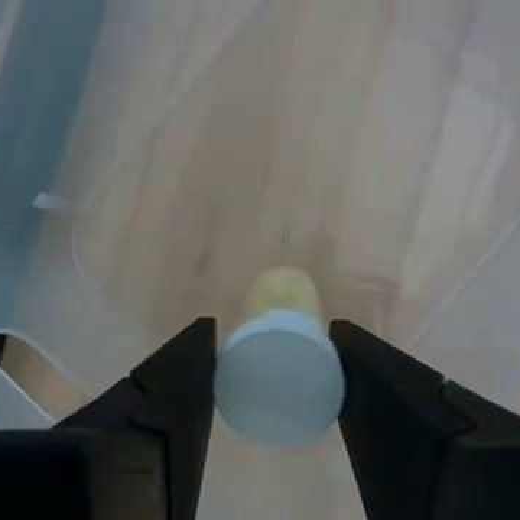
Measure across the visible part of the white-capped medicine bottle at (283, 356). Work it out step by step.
Actual span ≈ 2.2 cm
Opposite edges: (218, 356), (337, 356)
Span in pixels = 337 − 218 = 119 px
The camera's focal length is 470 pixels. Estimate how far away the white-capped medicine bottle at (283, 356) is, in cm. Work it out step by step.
Distance = focal length × actual span / span in pixels = 470 × 2.2 / 119 = 8.7 cm
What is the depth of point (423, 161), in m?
0.148
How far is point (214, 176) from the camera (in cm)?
15.5
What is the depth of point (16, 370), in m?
0.156
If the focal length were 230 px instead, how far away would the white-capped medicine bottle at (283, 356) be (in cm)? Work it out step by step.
Distance = focal length × actual span / span in pixels = 230 × 2.2 / 119 = 4.3 cm
